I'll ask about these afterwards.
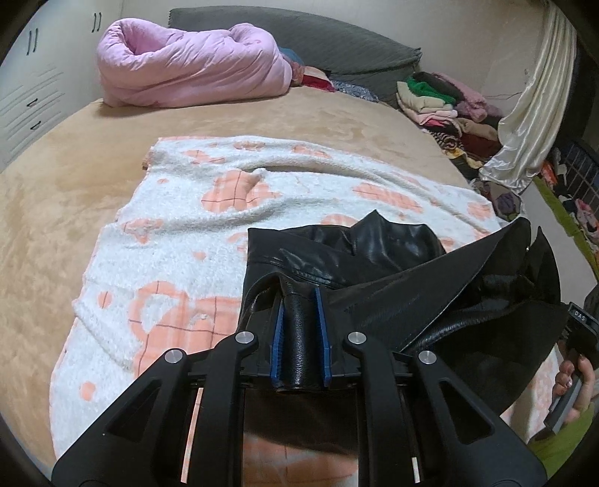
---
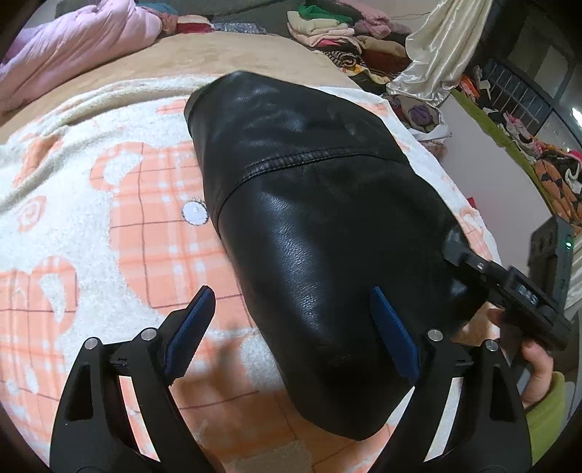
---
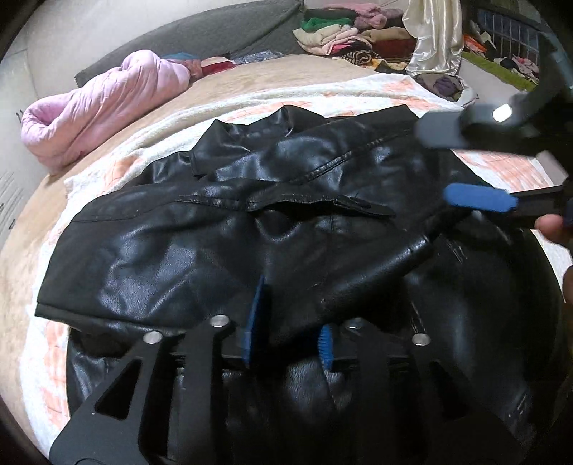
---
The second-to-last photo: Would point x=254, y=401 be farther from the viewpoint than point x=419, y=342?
Yes.
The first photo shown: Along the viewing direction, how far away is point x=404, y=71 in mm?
1396
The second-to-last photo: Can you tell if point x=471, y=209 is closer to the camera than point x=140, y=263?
No.
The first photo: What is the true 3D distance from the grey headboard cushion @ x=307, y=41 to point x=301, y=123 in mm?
1292
